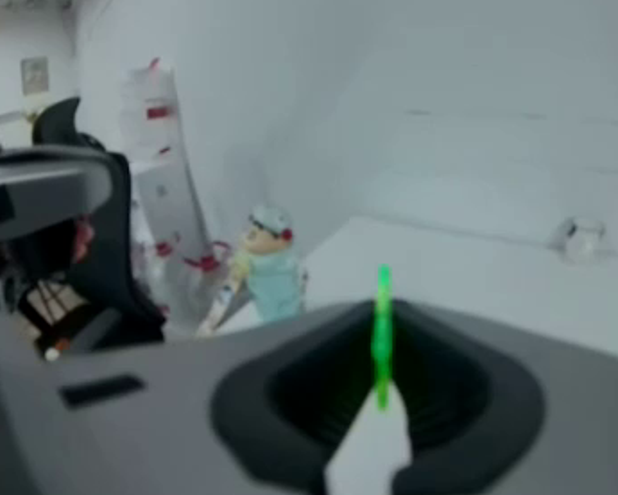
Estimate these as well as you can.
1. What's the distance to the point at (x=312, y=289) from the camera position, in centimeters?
Somewhere near 56.8cm.
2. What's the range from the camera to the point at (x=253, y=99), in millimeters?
Its depth is about 901mm.
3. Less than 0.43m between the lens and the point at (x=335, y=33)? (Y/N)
N
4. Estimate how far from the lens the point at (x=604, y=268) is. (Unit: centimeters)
Estimated at 39.2cm.
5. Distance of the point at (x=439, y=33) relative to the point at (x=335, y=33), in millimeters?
Close to 295mm.
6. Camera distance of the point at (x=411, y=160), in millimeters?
I'd say 631mm.
